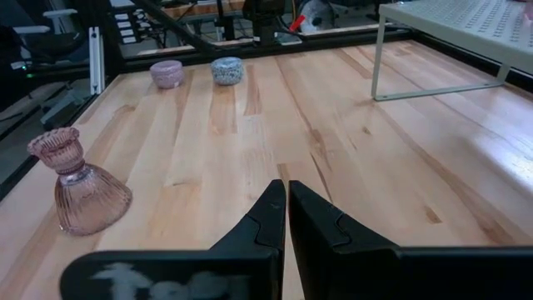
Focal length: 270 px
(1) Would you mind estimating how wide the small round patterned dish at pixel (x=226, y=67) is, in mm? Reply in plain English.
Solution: 58 millimetres wide.
